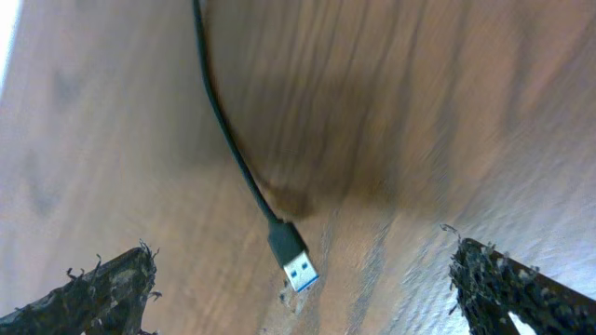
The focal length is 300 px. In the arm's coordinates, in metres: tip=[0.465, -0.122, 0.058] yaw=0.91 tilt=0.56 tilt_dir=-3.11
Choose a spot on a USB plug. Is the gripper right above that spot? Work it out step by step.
USB plug: pixel (289, 247)
Going straight down, the gripper lands at: (342, 232)
Gap right in the image ≈ -0.023 m
Gap up in the image ≈ -0.005 m
Image right, in the arm's axes = (cos(yaw), sin(yaw)) = (cos(0.91), sin(0.91)) = (0.614, 0.790)
Image up, in the arm's axes = (-sin(yaw), cos(yaw)) = (-0.790, 0.614)
Move = gap right * image right + gap up * image up = -0.023 * (0.614, 0.790) + (-0.005) * (-0.790, 0.614) = (-0.010, -0.021) m
Goal = tip + move = (0.465, -0.122) + (-0.010, -0.021) = (0.455, -0.143) m
Distance to move = sqrt((-0.010)^2 + (-0.021)^2) = 0.023 m
Lined up (within 0.02 m)? 0.023 >= 0.02, so no
